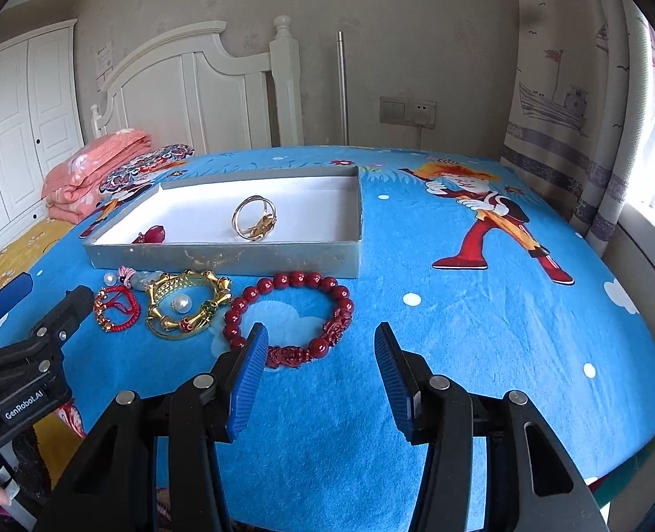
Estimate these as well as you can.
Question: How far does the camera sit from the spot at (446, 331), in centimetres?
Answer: About 15.5 cm

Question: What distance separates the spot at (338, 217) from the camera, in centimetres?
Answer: About 26.9 cm

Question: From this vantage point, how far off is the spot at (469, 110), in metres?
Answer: About 0.638 m

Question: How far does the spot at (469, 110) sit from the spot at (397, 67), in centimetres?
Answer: About 25.2 cm

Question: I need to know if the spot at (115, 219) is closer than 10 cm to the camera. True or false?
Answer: False

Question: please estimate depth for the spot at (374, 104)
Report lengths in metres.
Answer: About 0.735 m

